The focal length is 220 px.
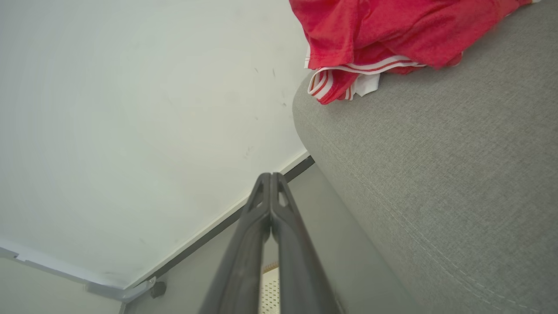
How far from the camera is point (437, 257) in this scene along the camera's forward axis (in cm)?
17.1

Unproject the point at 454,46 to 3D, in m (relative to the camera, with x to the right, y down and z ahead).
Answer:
(0.161, -0.119, 0.188)

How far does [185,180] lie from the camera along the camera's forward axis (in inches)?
28.40

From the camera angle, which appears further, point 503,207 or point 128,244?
point 128,244

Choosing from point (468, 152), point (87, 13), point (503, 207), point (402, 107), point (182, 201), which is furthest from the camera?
point (182, 201)

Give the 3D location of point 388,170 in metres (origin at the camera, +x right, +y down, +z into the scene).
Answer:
(0.114, -0.005, 0.222)

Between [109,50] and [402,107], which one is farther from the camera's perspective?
[109,50]

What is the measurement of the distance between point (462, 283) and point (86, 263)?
1.214 m

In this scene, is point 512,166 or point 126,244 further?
point 126,244

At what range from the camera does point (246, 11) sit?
1.611 feet

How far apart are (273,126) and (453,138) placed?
534 millimetres

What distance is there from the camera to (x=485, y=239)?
144mm

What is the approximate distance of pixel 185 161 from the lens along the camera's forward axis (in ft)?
2.237

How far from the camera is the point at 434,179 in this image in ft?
0.594

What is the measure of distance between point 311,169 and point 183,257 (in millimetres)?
687

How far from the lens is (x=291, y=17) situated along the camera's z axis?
0.514m

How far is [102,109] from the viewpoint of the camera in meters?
0.548

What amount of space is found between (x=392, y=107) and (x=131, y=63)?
593 mm

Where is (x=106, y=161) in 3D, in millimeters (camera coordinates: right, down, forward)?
(-528, -43, 629)

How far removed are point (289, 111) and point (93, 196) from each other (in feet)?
2.313

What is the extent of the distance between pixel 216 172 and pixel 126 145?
27.4 cm

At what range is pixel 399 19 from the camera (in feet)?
0.642

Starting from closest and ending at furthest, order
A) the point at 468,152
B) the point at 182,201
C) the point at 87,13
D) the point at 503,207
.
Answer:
the point at 503,207, the point at 468,152, the point at 87,13, the point at 182,201
